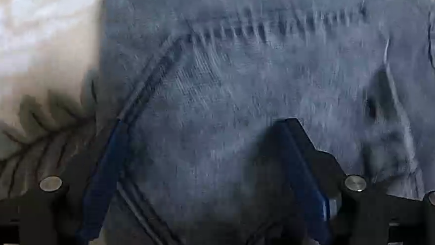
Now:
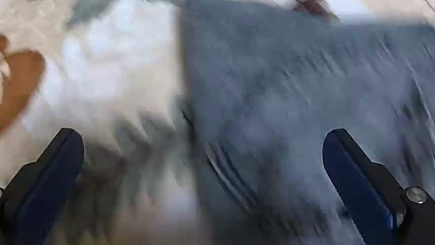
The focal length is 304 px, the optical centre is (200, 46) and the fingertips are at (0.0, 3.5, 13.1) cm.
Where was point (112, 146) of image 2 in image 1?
[15, 126]
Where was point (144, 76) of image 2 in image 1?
[57, 46]
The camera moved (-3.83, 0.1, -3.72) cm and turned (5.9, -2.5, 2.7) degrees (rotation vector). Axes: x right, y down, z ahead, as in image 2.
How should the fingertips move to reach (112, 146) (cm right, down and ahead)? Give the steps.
Same point in image 1: (15, 126)
Lens distortion: too large to triangulate
Depth ≈ 17.8 cm
Right of the camera ≈ -5.5 cm
Down from the camera ≈ 6.2 cm
From the fingertips = (right, down, depth) - fingertips = (-5.5, 6.2, 17.8) - (0.0, 3.5, 13.1) = (-5.5, 2.7, 4.7) cm
Between the fingers? no
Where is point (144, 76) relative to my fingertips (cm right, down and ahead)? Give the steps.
Same point in image 1: (57, 46)
Lens distortion: too large to triangulate
Depth ≈ 21.0 cm
Right of the camera = (x - centre x) × depth / focal length = (144 - 200) × 21.0 / 304 = -3.9 cm
Down from the camera = (y - centre y) × depth / focal length = (76 - 46) × 21.0 / 304 = 2.1 cm
From the fingertips = (right, down, depth) - fingertips = (-3.9, 2.1, 21.0) - (0.0, 3.5, 13.1) = (-3.9, -1.4, 7.9) cm
Between the fingers? no
